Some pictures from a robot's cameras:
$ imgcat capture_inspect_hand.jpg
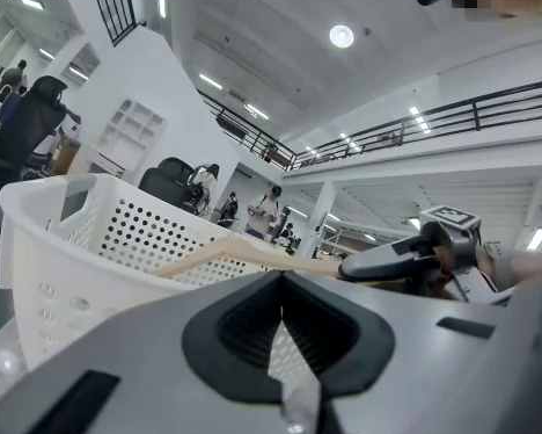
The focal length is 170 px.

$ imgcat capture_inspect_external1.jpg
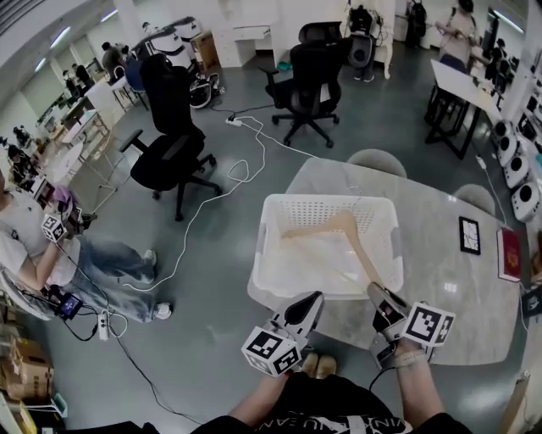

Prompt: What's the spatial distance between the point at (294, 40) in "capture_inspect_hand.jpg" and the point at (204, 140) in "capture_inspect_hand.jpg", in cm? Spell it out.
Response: Four hundred one centimetres

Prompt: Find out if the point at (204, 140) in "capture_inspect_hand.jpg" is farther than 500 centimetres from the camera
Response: No

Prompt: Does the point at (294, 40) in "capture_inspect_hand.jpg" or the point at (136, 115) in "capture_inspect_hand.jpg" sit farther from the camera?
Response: The point at (294, 40) in "capture_inspect_hand.jpg"

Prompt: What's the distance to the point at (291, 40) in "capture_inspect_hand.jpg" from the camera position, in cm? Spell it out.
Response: Three hundred forty-seven centimetres

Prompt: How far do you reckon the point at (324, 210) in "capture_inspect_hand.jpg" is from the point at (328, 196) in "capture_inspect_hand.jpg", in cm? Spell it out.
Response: Thirty-one centimetres

